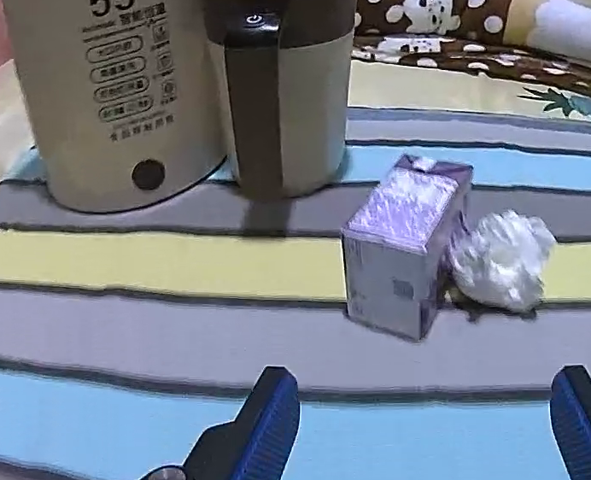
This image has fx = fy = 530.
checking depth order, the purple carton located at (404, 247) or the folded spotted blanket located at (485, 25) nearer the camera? purple carton
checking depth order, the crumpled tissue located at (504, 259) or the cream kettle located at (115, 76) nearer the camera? crumpled tissue
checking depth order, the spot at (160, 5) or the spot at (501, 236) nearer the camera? spot at (501, 236)
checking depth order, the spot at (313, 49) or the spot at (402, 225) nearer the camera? spot at (402, 225)
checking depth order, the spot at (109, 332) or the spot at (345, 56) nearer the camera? spot at (109, 332)
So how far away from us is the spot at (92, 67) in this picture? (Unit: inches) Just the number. 10.3
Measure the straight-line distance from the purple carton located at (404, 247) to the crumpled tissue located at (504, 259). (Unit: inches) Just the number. 2.2
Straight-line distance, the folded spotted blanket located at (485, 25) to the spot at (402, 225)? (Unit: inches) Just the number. 21.8
